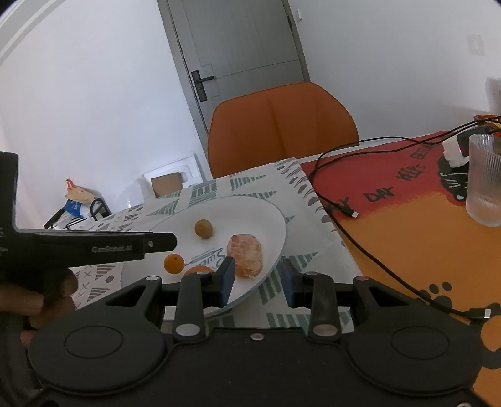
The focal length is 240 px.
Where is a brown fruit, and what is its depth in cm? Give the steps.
Pixel: (202, 226)
Endpoints: (203, 219), (203, 238)
Size in pixels = 238 − 219 = 19 px
True size ≈ 2.7 cm
Distance from the camera = focal length × true size ÷ size in pixels = 240 × 2.7 ÷ 19 = 34.1 cm
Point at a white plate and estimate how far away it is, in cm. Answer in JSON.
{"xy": [232, 215], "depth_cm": 32.7}
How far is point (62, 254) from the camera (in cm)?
10.3
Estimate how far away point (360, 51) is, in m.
0.79
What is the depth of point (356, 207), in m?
0.31
